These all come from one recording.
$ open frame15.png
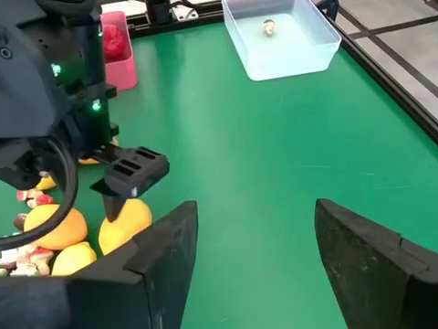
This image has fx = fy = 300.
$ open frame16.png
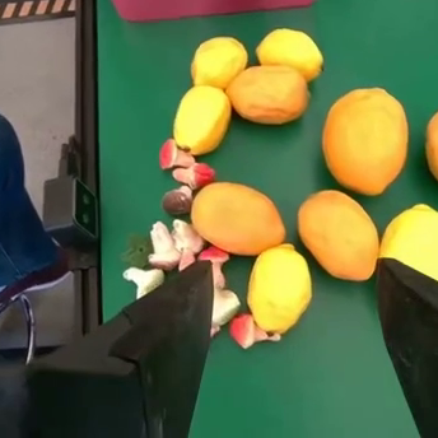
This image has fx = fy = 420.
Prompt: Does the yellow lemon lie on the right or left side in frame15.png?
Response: Left.

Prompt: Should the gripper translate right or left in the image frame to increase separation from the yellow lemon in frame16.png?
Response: Left.

